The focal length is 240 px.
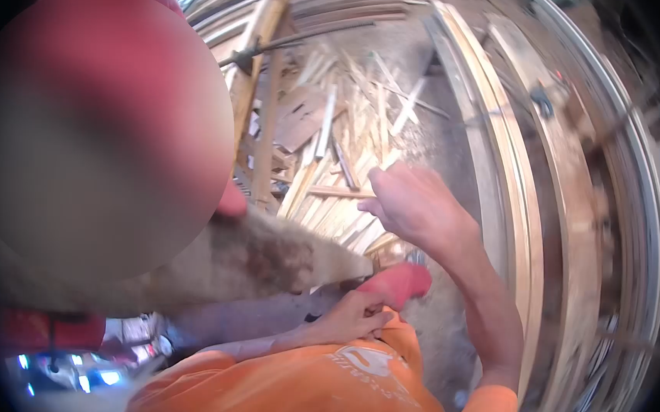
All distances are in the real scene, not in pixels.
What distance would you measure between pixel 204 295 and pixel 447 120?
1812 millimetres

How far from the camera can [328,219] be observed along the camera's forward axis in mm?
1322

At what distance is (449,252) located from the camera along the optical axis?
186mm

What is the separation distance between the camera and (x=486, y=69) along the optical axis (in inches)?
38.43

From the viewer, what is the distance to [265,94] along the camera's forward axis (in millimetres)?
1185

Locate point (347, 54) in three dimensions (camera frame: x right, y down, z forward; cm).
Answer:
(15.8, -143.2, 190.0)

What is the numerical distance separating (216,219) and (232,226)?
1.8 centimetres

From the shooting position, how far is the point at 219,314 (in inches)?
61.41

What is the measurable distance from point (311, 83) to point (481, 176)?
153.9cm

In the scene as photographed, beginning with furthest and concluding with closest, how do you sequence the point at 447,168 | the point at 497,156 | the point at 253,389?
1. the point at 447,168
2. the point at 497,156
3. the point at 253,389

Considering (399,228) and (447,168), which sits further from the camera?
(447,168)

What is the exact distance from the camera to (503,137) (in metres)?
0.866

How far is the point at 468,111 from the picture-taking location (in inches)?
40.84

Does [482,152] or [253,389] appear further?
[482,152]

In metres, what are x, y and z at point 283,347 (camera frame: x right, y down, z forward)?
(-0.073, 0.218, 0.315)

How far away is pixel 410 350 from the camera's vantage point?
447 mm

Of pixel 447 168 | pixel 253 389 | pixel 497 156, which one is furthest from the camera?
pixel 447 168

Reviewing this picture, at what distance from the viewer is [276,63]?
131.8 cm

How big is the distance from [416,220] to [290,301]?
149.7cm

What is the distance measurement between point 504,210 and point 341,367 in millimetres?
1022

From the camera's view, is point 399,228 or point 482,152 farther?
point 482,152

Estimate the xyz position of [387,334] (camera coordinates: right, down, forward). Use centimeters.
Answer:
(12.1, 26.9, 43.7)

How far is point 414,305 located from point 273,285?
4.338 feet
